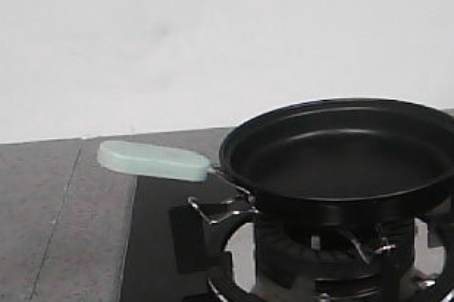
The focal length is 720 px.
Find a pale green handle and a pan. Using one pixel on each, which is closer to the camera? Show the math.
Pale green handle: at (130, 159), depth ≈ 40.0 cm
Pan: at (338, 160), depth ≈ 51.9 cm
Comparison: 40.0 < 51.9
Answer: pale green handle
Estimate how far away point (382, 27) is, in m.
0.715
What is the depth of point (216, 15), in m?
0.688
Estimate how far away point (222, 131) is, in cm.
73.5
